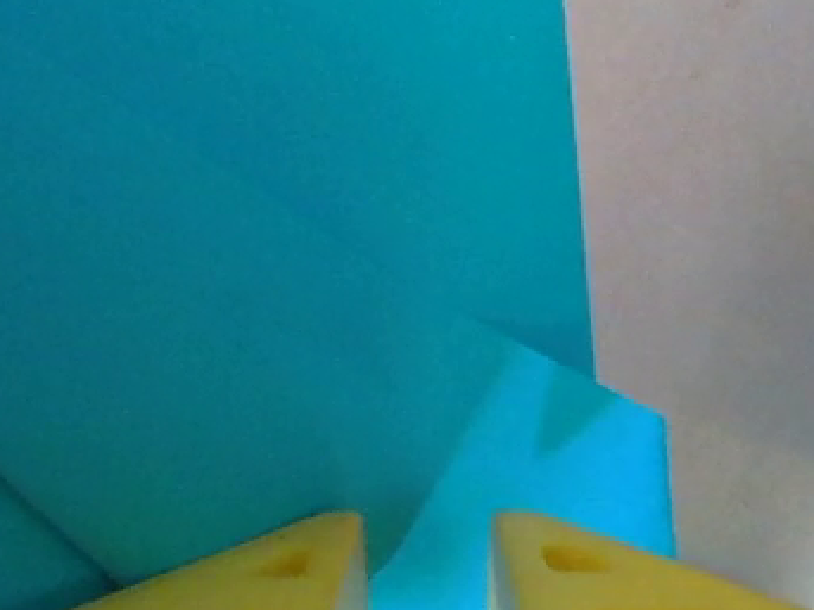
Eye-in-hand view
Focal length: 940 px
<question>The thin cyan-turquoise paper sheet at [172, 357]: offset from the fingertips, in the hand frame?
[A] left: 0.020 m / up: 0.031 m / back: 0.010 m
[B] left: 0.020 m / down: 0.031 m / back: 0.010 m</question>
<answer>[A] left: 0.020 m / up: 0.031 m / back: 0.010 m</answer>
